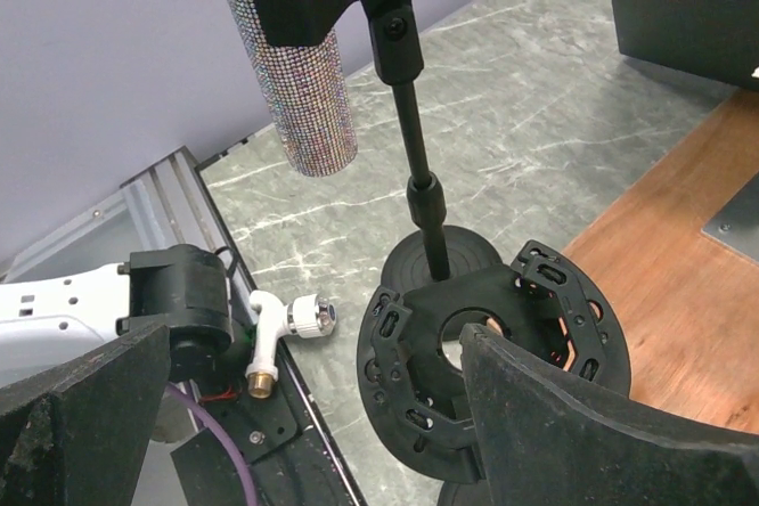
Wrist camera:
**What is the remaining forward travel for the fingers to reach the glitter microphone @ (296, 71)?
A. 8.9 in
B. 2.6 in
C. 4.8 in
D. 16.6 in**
C

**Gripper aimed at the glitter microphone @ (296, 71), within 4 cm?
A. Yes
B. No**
A

